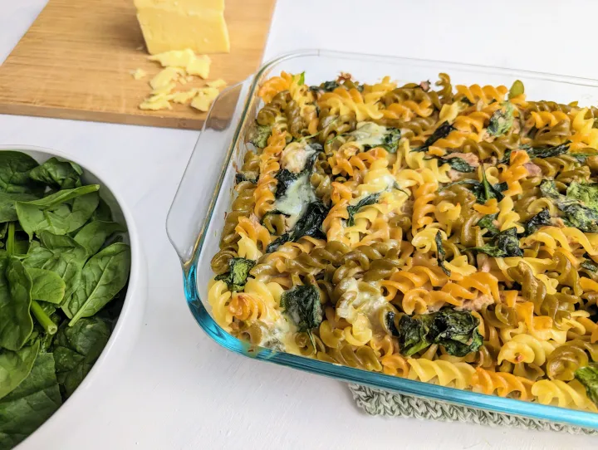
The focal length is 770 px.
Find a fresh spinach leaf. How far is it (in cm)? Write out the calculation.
Pixel: (58, 211)
Edge pixels: (19, 222), (99, 199)
Span in pixels = sqrt((99 - 19)**2 + (222 - 199)**2) = 83 px
Actual span ~ 4.3 cm
Depth = focal length * actual span / span in pixels = 770 * 4.3 / 83 = 39.9 cm
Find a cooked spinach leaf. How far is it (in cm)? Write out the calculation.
Pixel: (440, 332)
Edge pixels: (399, 333), (477, 331)
Span in pixels = sqrt((477 - 399)**2 + (333 - 331)**2) = 78 px
Actual span ~ 3.7 cm
Depth = focal length * actual span / span in pixels = 770 * 3.7 / 78 = 36.5 cm
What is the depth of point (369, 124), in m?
0.456
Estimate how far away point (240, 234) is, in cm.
40.1
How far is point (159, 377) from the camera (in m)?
0.404
